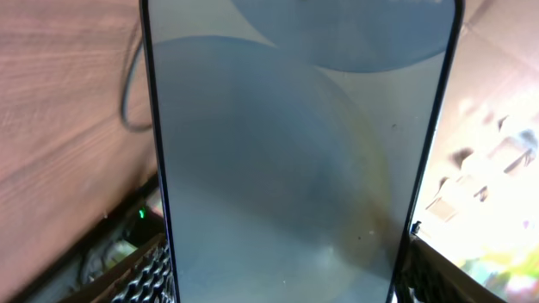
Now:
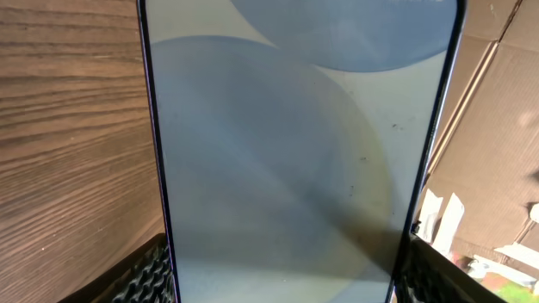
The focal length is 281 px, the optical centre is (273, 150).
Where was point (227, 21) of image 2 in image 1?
moved
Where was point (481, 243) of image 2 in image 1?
hidden
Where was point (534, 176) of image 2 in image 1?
[454, 157]
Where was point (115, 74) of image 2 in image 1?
out of view
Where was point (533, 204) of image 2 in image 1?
[445, 179]
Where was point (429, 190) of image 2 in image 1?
hidden
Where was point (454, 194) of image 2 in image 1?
hidden
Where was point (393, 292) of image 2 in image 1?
moved
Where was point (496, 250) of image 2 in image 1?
hidden
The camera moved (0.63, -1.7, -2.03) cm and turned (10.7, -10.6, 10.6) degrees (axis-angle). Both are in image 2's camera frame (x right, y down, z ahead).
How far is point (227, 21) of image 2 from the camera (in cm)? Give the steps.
In image 1: it moved, so can't triangulate
Depth ≈ 6.4 cm
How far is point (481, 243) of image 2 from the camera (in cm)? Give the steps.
In image 1: hidden, so can't triangulate
Depth ≈ 85.0 cm
